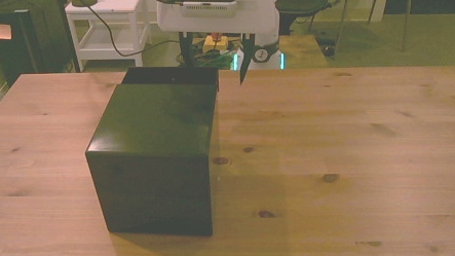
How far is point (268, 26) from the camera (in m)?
0.639
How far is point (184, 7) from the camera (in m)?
0.658
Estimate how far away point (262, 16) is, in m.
0.635
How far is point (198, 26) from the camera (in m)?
0.666
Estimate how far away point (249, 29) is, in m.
0.649
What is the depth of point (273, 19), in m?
0.634
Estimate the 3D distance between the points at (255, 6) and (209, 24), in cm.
8.1
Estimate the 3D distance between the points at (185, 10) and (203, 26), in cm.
3.9
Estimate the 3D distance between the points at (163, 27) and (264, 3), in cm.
17.4
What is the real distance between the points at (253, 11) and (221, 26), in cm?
5.7
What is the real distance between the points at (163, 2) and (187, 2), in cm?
3.9
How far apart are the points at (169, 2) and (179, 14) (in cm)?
2.5
